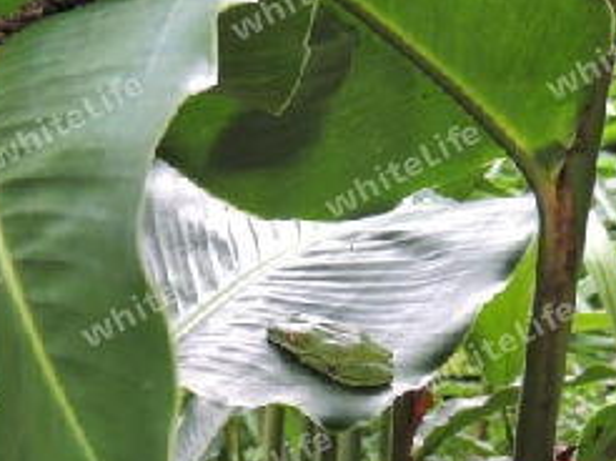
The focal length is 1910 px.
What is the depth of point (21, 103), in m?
0.564
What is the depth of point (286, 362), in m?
0.742
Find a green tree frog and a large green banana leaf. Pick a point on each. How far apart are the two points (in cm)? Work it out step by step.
Green tree frog: pixel (334, 352), depth ≈ 72.0 cm
Large green banana leaf: pixel (18, 279), depth ≈ 53.7 cm
Difference in the image plane ≈ 10.6 cm
Depth difference = 72.0 − 53.7 = 18.3 cm
Distance = √(difference in the image plane² + depth difference²) = √(10.6² + 18.3²) = 21.1 cm
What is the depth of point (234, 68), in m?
0.647
